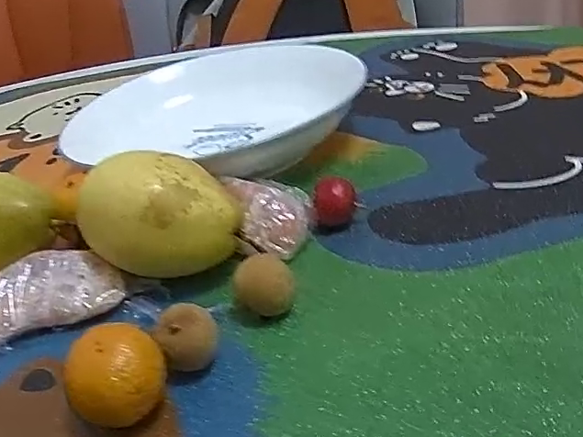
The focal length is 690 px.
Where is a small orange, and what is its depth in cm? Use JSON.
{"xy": [112, 366], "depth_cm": 24.3}
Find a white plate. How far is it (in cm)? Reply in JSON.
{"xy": [244, 114], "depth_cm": 48.1}
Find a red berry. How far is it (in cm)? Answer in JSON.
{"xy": [336, 205], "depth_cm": 33.8}
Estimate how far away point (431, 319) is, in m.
0.279
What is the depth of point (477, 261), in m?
0.306
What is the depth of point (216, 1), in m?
0.956
